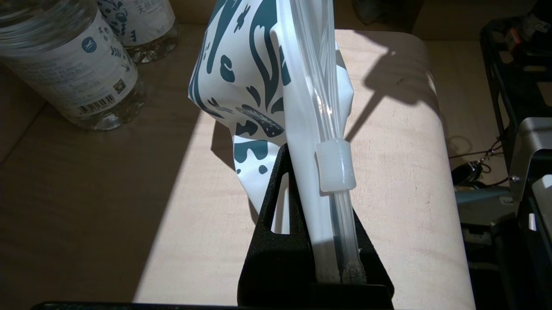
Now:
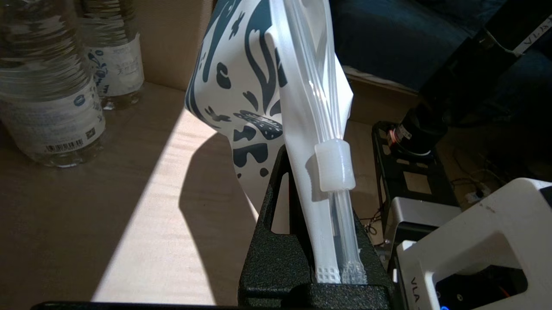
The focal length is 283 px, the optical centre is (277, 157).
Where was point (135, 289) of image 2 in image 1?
[187, 255]
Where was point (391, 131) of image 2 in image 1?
[513, 29]
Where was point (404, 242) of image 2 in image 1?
[546, 177]
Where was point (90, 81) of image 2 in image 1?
[95, 19]
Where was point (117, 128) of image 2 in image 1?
[156, 80]
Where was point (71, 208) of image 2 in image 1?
[118, 171]
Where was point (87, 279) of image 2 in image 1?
[138, 246]
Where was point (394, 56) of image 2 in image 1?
out of view
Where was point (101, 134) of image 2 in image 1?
[134, 87]
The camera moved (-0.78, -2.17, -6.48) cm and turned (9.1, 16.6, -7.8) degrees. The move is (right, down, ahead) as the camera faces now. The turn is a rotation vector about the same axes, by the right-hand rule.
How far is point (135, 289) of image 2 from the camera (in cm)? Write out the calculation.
In image 1: (187, 255)
Lens distortion: small
With the camera's turn undone = (187, 255) rotated by (-9.1, -16.6, 7.8) degrees = (52, 308)
Parallax in x = 52 - 135 = -83 px
Pixels from centre = 52 - 277 = -225 px
Depth = (focal length * move right - pixels from centre * move ahead) / parallax = (283 * (-0.78) - (-225) * (-6.48)) / (-83) = (-220.74 - 1458) / (-83) = -1678.74 / (-83) = 20.2 cm
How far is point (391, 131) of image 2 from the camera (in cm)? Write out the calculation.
In image 1: (513, 29)
Lens distortion: small
With the camera's turn undone = (513, 29) rotated by (-9.1, -16.6, 7.8) degrees = (401, 117)
Parallax in y = 117 - 131 = -14 px
Pixels from centre = 117 - 157 = -40 px
Depth = (focal length * move down - pixels from centre * move ahead) / parallax = (283 * (-2.17) - (-40) * (-6.48)) / (-14) = (-614.11 - 259.2) / (-14) = -873.31 / (-14) = 62.4 cm
